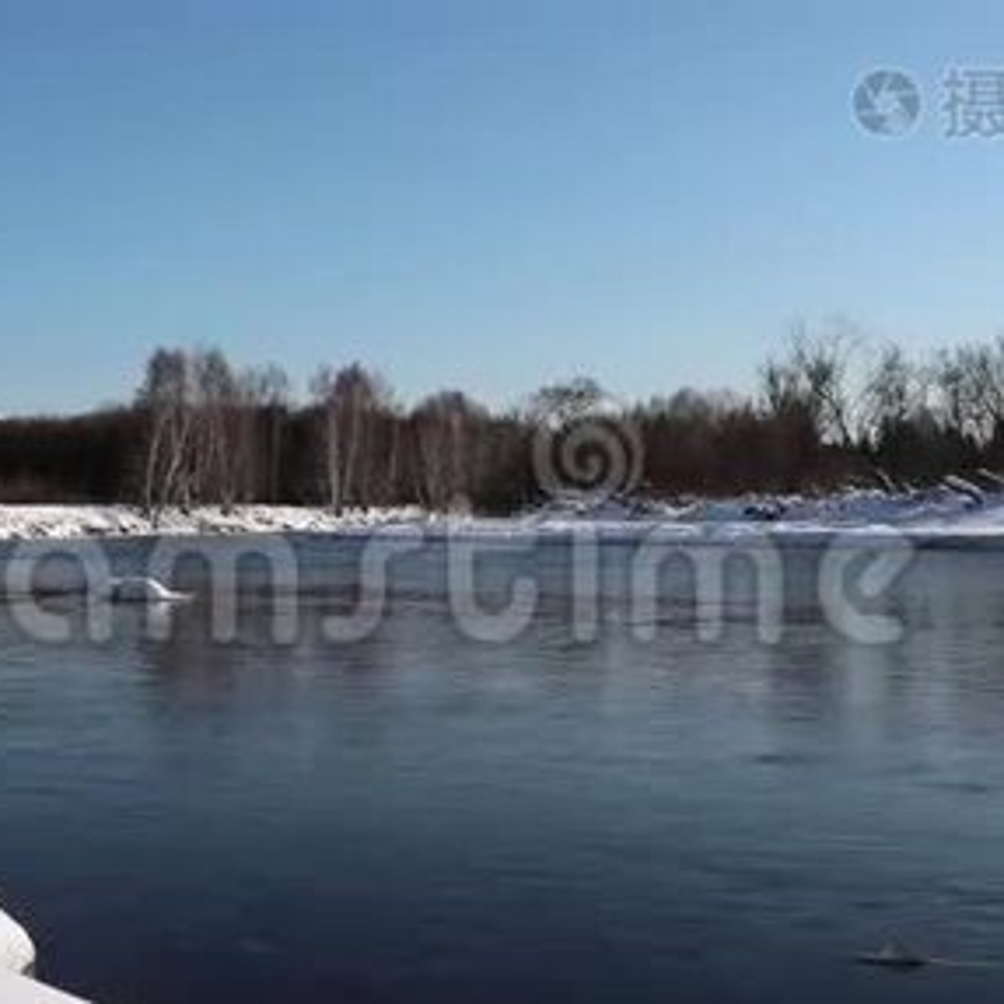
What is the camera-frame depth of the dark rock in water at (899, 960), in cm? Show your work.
Edges: (857, 954), (932, 965)
Actual size parallel to the image plane ≈ 26.9 cm
Apparent size = √((932 − 857)² + (965 − 954)²) = 76 px
Focal length ≈ 1840 px
Depth = focal length × actual size / apparent size = 1840 × 26.9 / 76 = 651.3 cm
